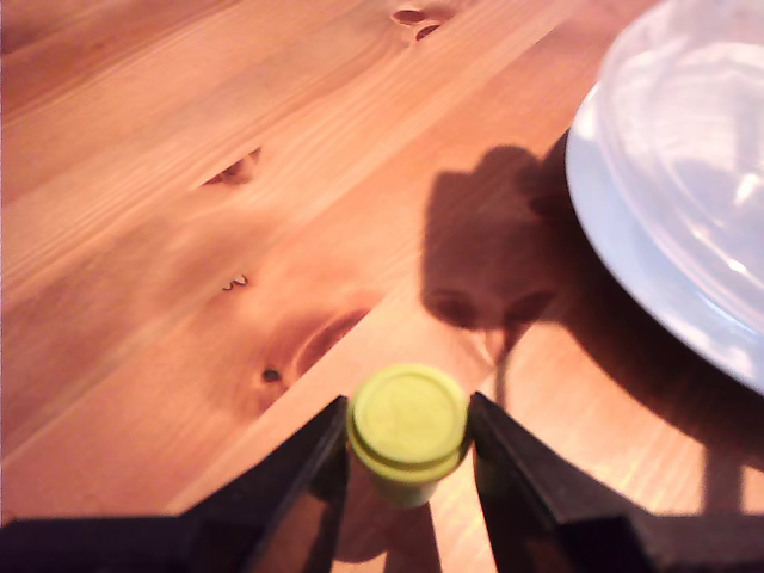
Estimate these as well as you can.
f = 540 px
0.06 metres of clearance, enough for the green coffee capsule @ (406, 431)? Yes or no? yes
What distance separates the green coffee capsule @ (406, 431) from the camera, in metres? It's 0.121 metres away.
